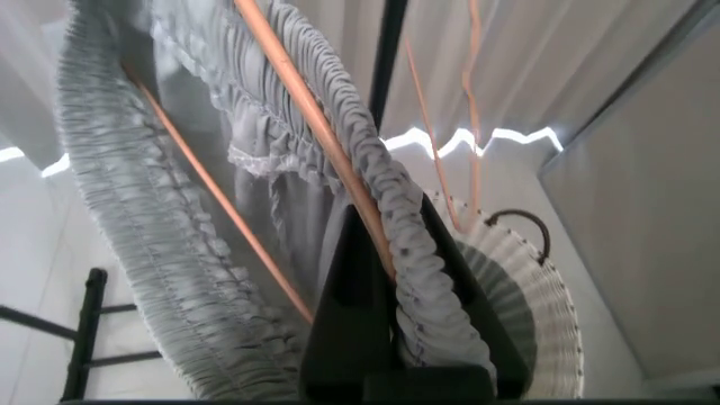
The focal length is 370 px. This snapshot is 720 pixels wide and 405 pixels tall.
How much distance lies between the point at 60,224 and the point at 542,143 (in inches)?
73.39

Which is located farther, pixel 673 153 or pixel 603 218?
pixel 603 218

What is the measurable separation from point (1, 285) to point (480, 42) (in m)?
1.61

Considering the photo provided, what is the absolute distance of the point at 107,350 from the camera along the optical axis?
39.22 inches

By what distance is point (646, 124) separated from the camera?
1.09 meters

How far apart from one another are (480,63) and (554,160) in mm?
543

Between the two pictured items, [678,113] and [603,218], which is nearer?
[678,113]

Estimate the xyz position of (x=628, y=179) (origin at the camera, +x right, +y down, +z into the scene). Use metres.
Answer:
(0.869, -0.075, 1.152)

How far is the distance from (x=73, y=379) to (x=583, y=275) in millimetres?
1616

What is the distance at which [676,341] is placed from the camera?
1.04m

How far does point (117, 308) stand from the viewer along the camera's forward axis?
41.41 inches

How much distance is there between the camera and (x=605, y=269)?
1.25 metres

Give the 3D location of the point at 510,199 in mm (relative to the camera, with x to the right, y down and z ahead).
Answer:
(609, -12, 1452)

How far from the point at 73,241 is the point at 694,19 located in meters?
1.97

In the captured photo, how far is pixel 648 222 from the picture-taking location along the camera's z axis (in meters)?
1.10

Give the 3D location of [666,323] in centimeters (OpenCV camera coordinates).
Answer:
(92.1, 36.1, 106.5)

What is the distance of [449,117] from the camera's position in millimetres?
1410

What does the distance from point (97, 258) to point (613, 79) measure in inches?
71.93

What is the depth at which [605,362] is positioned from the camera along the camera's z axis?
45.21 inches

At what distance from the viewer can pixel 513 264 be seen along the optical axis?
85.4 cm
